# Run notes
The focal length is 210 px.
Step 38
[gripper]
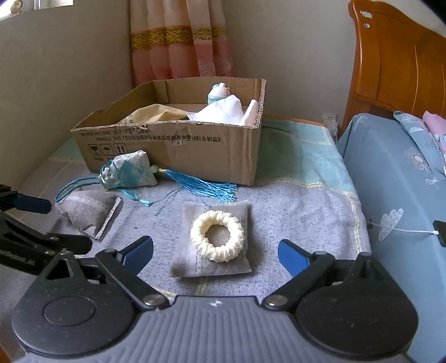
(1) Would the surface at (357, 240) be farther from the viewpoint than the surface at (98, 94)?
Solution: no
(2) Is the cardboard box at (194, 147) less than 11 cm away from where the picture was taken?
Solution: no
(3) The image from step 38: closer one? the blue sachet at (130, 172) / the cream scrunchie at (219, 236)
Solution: the cream scrunchie
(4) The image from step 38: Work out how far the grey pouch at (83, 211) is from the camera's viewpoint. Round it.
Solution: 19 cm
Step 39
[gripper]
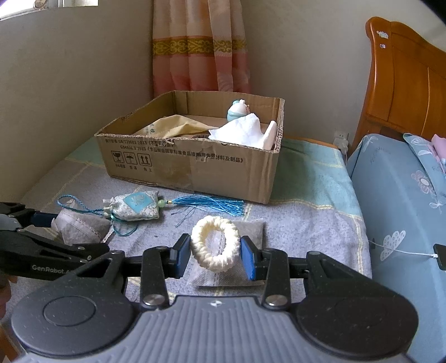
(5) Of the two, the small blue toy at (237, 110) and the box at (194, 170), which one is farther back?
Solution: the small blue toy
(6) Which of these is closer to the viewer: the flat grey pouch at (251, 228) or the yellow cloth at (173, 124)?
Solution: the flat grey pouch
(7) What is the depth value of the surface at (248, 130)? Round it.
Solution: 32 cm
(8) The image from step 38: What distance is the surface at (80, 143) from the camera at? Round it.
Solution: 24 cm
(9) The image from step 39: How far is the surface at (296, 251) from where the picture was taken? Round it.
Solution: 20 cm
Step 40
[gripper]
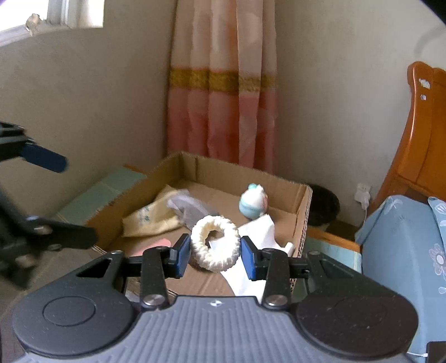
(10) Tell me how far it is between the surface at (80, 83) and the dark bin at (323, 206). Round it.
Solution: 108 cm
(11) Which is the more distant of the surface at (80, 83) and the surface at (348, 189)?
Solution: the surface at (348, 189)
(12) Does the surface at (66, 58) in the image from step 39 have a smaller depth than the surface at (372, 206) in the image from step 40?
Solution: yes
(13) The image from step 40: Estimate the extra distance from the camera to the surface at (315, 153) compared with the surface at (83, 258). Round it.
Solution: 65 cm
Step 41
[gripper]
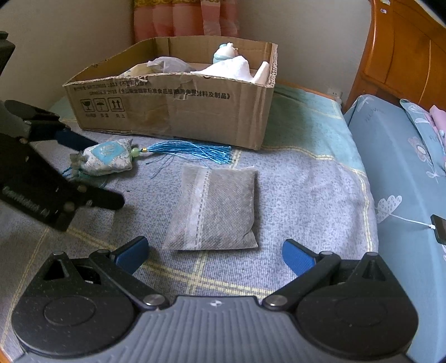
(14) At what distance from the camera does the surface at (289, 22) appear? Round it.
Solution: 68 cm
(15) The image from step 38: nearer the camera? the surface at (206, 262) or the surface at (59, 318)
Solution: the surface at (59, 318)
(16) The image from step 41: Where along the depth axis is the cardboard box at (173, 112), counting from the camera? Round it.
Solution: 20 cm
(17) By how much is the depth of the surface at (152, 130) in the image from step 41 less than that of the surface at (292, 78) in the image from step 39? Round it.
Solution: 66 cm
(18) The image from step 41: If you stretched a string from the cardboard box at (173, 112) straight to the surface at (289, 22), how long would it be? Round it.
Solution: 94 cm
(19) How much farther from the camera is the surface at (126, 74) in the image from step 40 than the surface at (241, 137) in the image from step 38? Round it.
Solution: 24 cm
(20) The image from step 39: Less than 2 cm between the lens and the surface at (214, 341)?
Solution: no
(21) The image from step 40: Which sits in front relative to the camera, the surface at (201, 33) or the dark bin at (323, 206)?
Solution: the surface at (201, 33)
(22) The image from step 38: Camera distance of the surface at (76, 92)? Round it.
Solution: 41 cm
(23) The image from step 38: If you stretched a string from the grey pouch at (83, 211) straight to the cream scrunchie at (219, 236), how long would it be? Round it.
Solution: 15 cm
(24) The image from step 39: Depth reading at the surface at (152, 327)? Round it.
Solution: 4 cm
